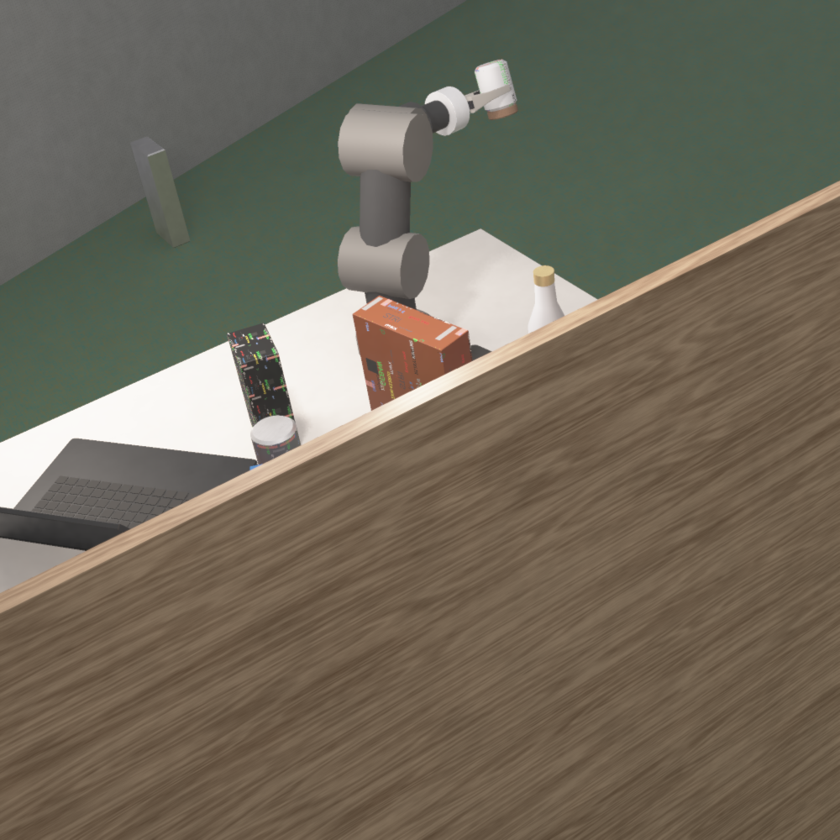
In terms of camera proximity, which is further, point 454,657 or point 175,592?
point 454,657

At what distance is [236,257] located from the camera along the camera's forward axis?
4.29 m

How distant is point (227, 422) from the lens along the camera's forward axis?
2.02m

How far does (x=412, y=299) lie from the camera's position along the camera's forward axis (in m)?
2.06

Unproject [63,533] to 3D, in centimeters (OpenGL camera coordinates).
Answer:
(-47.9, -15.3, -170.2)

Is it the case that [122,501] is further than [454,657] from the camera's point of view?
Yes

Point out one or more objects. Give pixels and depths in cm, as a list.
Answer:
- jar (494, 81): 227.6 cm

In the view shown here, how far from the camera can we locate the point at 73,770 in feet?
3.22

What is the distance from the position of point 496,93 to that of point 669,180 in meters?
2.19

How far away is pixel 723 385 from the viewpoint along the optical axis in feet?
3.98

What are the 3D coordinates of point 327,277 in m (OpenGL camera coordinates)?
(-0.301, 0.461, -4.106)

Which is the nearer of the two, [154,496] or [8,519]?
[8,519]

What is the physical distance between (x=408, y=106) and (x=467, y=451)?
1231mm

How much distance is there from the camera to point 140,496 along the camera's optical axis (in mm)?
1879

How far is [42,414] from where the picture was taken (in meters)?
3.70

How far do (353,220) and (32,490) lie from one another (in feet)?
8.58

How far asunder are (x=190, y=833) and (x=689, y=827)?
2.486 feet

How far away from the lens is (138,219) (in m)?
4.61
